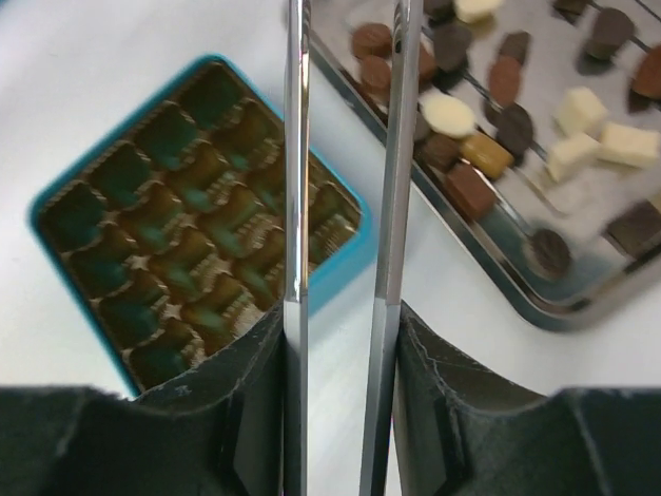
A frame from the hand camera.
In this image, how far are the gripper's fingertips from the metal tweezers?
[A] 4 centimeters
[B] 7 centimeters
[B]

